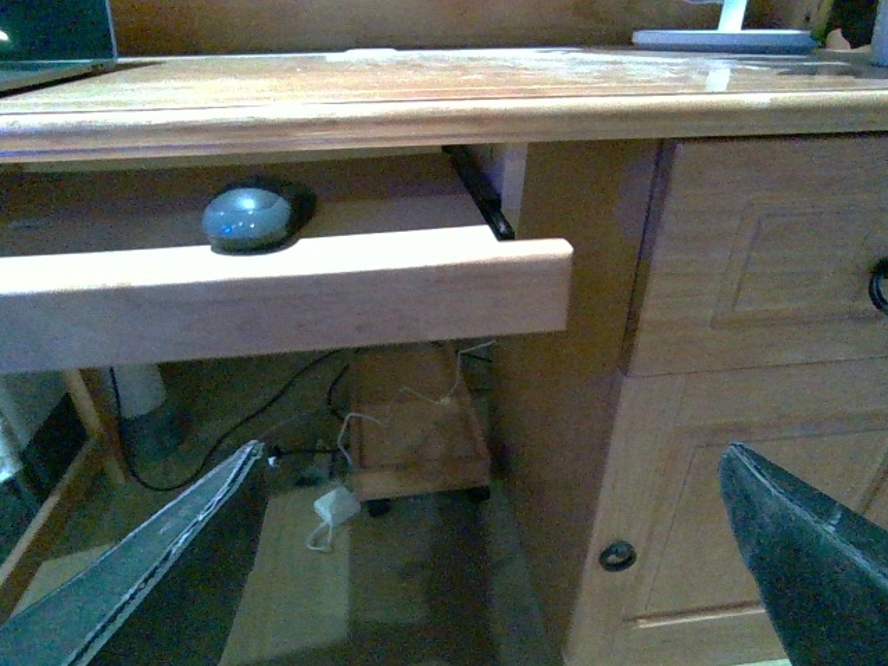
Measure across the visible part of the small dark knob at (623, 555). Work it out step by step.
Actual size ≈ 4.1 cm
Endpoints: (600, 555), (636, 555)
Size in pixels = 636 - 600 = 36 px
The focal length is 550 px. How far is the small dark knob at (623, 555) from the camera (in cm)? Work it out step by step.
Distance = focal length × actual size / size in pixels = 550 × 4.1 / 36 = 62.6 cm
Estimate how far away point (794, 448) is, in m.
0.54
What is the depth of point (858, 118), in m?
0.36
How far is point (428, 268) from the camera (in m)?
0.28
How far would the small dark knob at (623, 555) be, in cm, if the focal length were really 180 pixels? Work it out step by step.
Distance = focal length × actual size / size in pixels = 180 × 4.1 / 36 = 20.5 cm
